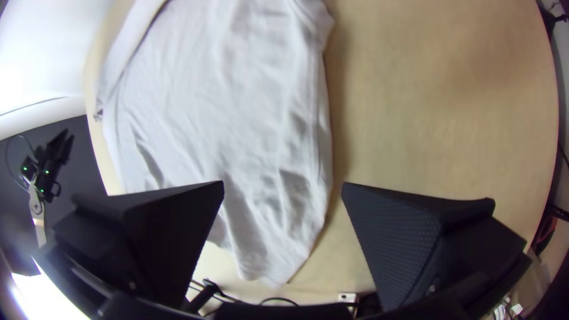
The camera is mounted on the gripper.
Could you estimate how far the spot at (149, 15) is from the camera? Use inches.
9.6 inches from the camera.
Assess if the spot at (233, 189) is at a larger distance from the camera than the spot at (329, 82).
yes
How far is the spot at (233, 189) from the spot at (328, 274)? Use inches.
Around 6.4 inches, point to point.
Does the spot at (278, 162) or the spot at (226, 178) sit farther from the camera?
That would be the spot at (226, 178).
